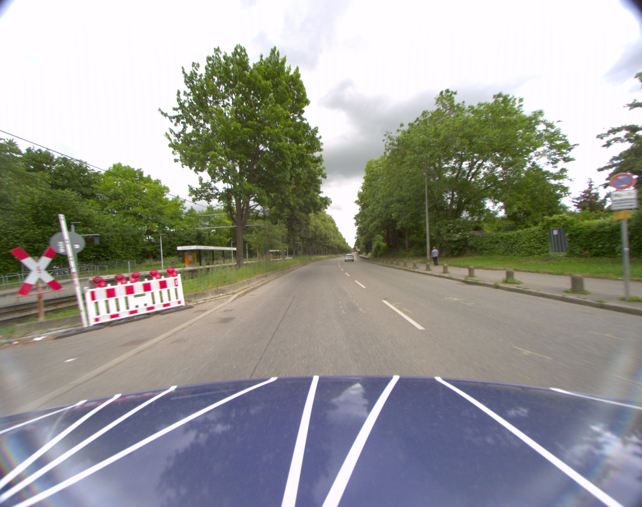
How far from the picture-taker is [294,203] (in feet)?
54.3

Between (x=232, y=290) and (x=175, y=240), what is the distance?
113 ft

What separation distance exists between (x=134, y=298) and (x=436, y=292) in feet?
34.2

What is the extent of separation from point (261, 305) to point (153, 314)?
3.08 meters

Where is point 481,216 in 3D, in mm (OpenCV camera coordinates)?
(17401, -4017, 26357)

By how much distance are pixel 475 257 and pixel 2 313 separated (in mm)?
32216

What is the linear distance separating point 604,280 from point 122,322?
1668 cm

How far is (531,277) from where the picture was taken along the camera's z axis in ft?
39.3

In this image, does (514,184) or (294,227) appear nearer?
(514,184)

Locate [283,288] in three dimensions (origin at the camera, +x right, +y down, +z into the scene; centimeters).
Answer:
(-195, 178, 1209)

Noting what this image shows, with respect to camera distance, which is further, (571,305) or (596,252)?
(596,252)

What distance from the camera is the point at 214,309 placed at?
7.38m

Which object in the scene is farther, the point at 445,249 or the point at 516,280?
the point at 445,249

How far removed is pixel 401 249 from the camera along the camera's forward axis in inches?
1462

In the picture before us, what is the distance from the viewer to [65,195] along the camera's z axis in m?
18.9

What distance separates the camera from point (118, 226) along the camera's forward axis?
1010 inches

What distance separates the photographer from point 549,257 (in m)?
16.8

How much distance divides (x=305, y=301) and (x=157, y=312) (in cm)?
456

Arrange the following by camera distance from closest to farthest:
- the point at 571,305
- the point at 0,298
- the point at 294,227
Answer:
the point at 571,305, the point at 0,298, the point at 294,227

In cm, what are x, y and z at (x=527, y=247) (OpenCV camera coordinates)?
(1540, -41, 1806)

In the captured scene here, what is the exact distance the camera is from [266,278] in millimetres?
14817

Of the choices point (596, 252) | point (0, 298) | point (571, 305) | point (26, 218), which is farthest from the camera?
point (26, 218)

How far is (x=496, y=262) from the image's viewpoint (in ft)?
62.1
